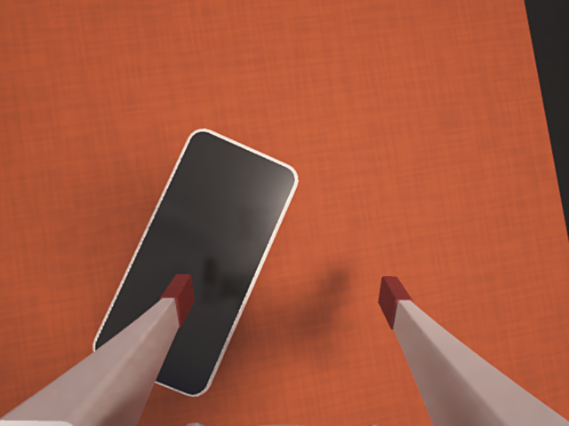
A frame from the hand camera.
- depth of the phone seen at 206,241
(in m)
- Close to 0.160 metres.
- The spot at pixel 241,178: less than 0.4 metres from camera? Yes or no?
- Yes.
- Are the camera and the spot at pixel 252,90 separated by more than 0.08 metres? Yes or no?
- Yes.
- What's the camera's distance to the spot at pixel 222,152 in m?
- About 0.162 metres from the camera.
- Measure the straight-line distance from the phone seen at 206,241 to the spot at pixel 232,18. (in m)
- Somewhere around 0.143 metres.
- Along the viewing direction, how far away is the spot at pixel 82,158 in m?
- It's 0.165 metres away.
